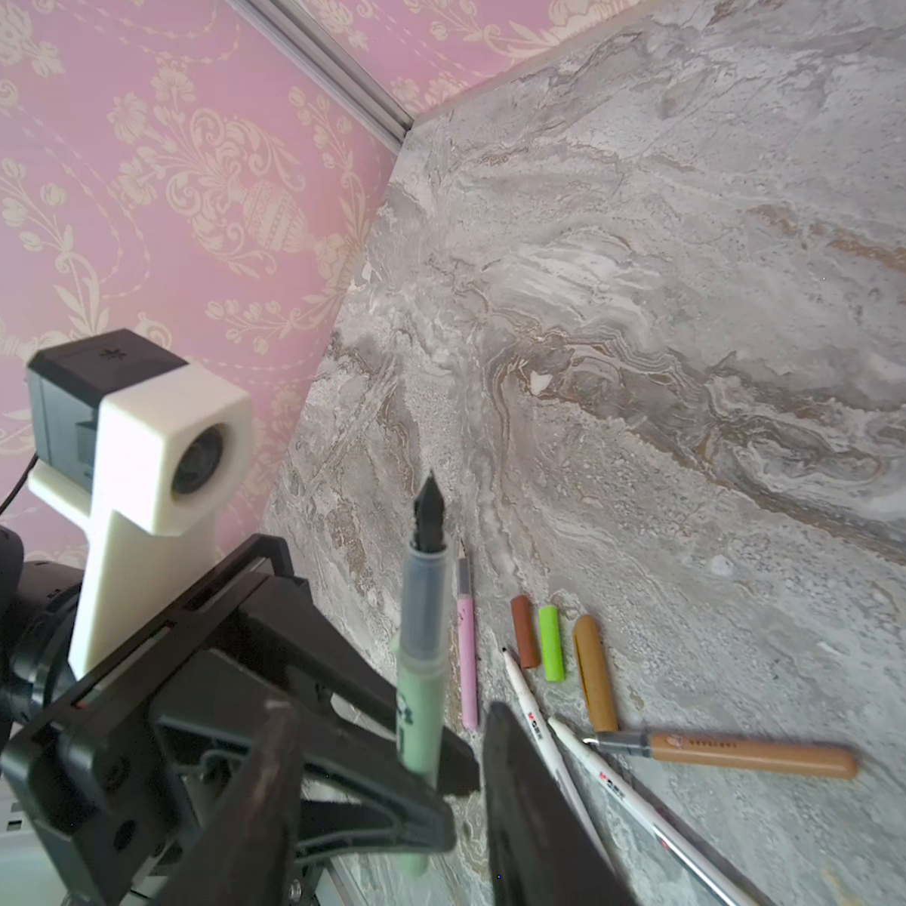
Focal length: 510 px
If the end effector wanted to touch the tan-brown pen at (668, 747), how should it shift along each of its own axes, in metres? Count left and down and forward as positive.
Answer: [-0.142, 0.154, 0.104]
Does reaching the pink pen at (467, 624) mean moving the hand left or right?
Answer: right
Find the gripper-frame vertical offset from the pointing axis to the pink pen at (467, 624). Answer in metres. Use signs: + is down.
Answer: 0.190
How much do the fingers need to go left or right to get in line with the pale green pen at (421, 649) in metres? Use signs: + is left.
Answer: -0.007
